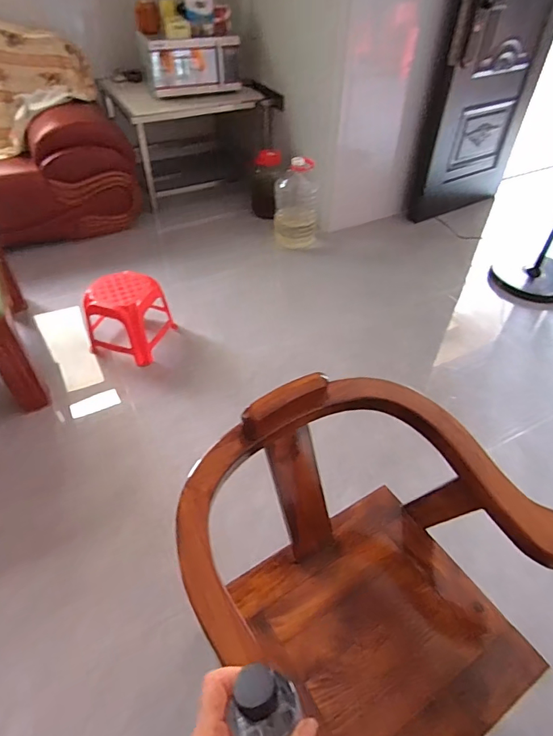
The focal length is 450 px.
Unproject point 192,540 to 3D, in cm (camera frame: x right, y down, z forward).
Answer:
(-12.1, 24.9, 64.7)

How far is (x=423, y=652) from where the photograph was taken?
838mm

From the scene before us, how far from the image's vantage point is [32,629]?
46.97 inches

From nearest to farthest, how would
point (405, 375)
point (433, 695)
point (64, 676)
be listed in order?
point (433, 695)
point (64, 676)
point (405, 375)

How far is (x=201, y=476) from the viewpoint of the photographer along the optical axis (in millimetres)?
707

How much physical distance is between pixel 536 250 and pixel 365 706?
1994 millimetres

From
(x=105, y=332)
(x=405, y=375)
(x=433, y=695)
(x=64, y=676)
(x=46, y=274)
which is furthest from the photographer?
(x=46, y=274)

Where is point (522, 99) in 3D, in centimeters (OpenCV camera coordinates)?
(124.1, -135.6, 227.1)

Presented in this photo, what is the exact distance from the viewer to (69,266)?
2.40 meters

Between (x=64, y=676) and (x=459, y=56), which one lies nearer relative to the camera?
(x=64, y=676)

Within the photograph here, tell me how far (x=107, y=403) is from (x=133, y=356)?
0.748 ft

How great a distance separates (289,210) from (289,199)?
51 millimetres

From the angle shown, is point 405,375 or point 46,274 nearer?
point 405,375

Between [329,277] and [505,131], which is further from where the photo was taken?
[505,131]

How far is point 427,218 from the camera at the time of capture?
8.512 ft

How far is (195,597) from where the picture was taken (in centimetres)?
61.0

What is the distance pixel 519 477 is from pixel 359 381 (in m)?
1.19

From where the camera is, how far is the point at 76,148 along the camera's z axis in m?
2.18

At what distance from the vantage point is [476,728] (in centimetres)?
76.8

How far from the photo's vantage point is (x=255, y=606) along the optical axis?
2.836 feet

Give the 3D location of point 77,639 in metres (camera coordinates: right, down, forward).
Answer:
(-0.525, 0.718, 1.187)

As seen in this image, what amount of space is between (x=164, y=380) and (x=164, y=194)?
4.415 ft

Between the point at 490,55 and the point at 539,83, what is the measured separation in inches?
11.67
